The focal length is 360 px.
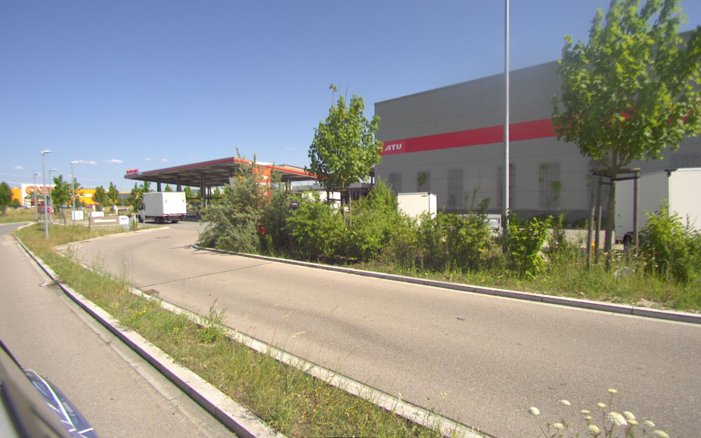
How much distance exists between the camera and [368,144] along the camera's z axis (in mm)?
12589

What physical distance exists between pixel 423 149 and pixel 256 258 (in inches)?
700

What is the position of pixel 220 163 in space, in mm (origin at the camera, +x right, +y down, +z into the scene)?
(-12655, -5357, 36956)

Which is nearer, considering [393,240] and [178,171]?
[393,240]

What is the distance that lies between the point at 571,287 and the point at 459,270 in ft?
6.99

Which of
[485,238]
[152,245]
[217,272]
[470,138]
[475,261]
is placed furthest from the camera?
[470,138]

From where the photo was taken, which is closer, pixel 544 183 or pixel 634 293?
pixel 634 293

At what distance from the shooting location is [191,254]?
13.5 metres

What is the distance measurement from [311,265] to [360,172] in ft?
10.9

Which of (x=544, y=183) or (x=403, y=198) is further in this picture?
(x=544, y=183)

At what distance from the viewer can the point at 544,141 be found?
20.8 m

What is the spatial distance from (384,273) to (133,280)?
599 centimetres

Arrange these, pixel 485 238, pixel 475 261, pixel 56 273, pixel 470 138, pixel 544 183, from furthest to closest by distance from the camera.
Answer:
pixel 470 138 → pixel 544 183 → pixel 56 273 → pixel 475 261 → pixel 485 238

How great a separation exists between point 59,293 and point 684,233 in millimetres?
12498

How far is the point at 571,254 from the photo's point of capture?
7.36 meters

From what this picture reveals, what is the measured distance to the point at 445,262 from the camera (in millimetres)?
8625

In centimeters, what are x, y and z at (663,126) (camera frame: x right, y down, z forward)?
(559, -157, 639)

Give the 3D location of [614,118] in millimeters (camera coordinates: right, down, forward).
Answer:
(4662, -1677, 6297)

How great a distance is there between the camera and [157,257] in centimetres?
1342

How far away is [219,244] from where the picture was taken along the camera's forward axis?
14.4 m

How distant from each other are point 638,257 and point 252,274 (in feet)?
26.2

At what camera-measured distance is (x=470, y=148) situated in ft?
77.5

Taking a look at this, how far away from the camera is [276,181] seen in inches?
552
